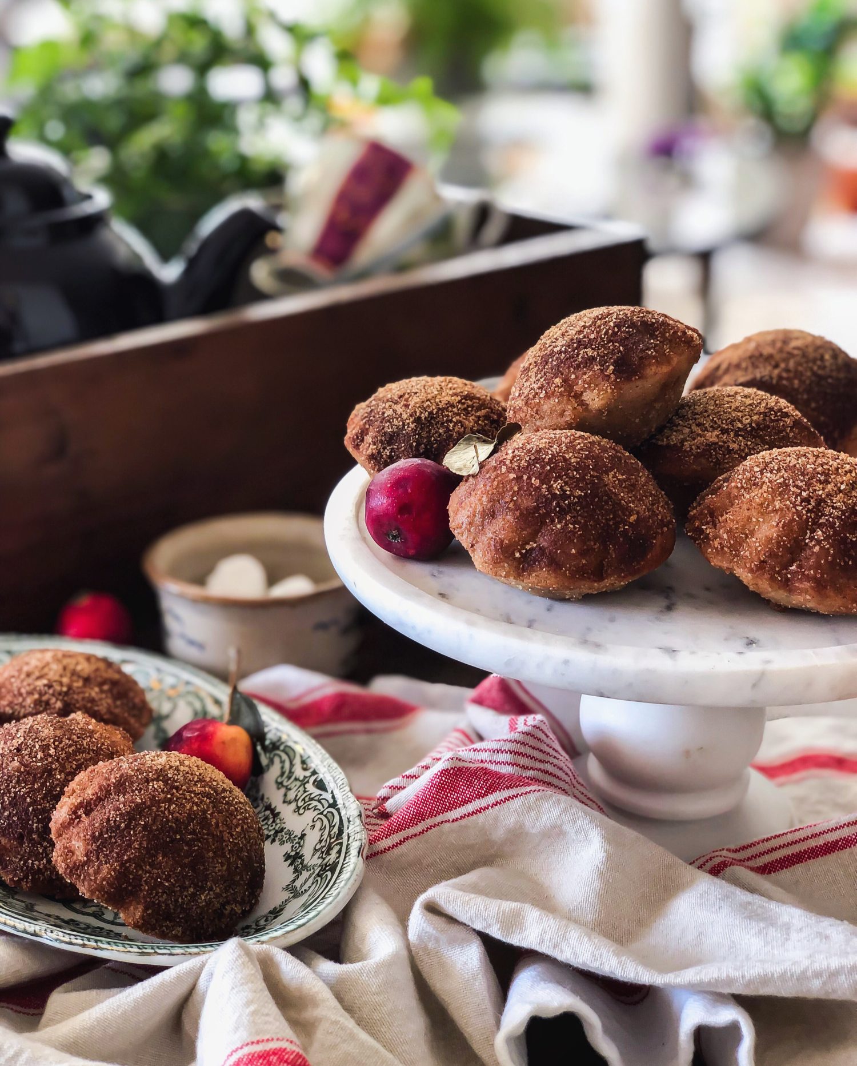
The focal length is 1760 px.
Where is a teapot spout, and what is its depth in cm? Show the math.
Location: (217, 257)
Edge pixels: (172, 318), (261, 197)
Span in the image = √((261 - 172)² + (318 - 197)²) = 150 px
True span ≈ 7.2 cm
Depth = focal length · true span / span in the image = 1760 · 7.2 / 150 = 84.5 cm
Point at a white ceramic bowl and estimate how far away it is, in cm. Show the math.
Location: (262, 617)
Edge pixels: (143, 566), (356, 626)
Span in the image = √((356 - 143)² + (626 - 566)²) = 221 px
True span ≈ 9.7 cm
Depth = focal length · true span / span in the image = 1760 · 9.7 / 221 = 77.2 cm
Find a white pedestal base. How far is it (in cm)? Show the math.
Location: (680, 773)
Edge pixels: (580, 726), (791, 820)
Span in the image = √((791 - 580)² + (820 - 726)²) = 231 px
True span ≈ 8.2 cm
Depth = focal length · true span / span in the image = 1760 · 8.2 / 231 = 62.5 cm
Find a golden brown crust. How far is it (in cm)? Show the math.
Location: (563, 515)
Edge pixels: (450, 506), (674, 523)
Span in the image = √((674 - 450)² + (523 - 506)²) = 225 px
True span ≈ 7.2 cm
Depth = focal length · true span / span in the image = 1760 · 7.2 / 225 = 56.3 cm
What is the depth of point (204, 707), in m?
0.698
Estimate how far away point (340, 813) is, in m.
0.615
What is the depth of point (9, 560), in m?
0.800
